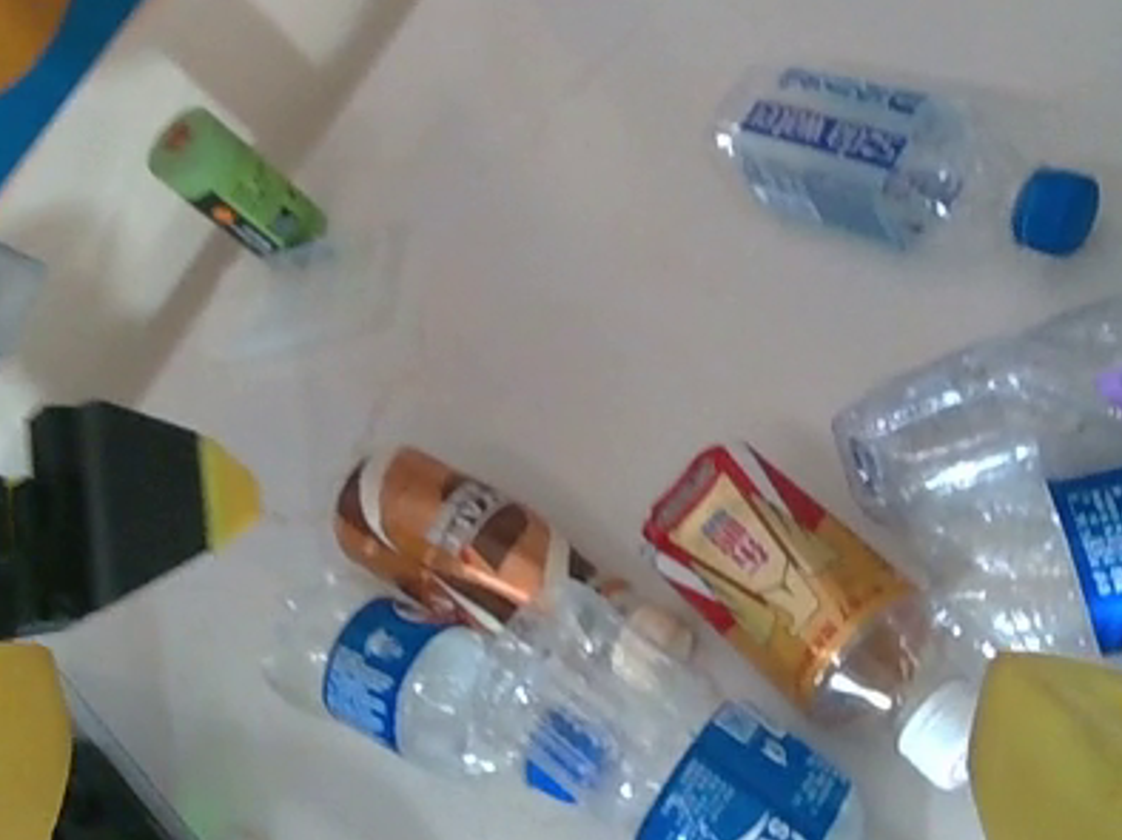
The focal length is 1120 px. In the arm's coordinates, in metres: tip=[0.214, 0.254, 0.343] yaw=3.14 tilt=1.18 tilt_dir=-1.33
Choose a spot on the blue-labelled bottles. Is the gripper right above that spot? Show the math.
Blue-labelled bottles: pixel (738, 818)
Going straight down, the gripper lands: below the image
Gap right in the image: about -0.078 m
Gap up in the image: about 0.049 m
Image right, in the arm's axes = (cos(yaw), sin(yaw)) = (cos(3.14), sin(3.14)) = (-1.000, 0.002)
Image up, in the arm's axes = (-sin(yaw), cos(yaw)) = (-0.002, -1.000)
Move = gap right * image right + gap up * image up = -0.078 * (-1.000, 0.002) + 0.049 * (-0.002, -1.000) = (0.078, -0.049) m
Goal = tip + move = (0.214, 0.254) + (0.078, -0.049) = (0.292, 0.205) m
Distance to move = sqrt(0.078^2 + (-0.049)^2) = 0.092 m
Lined up (within 0.02 m)? 0.092 >= 0.02, so no
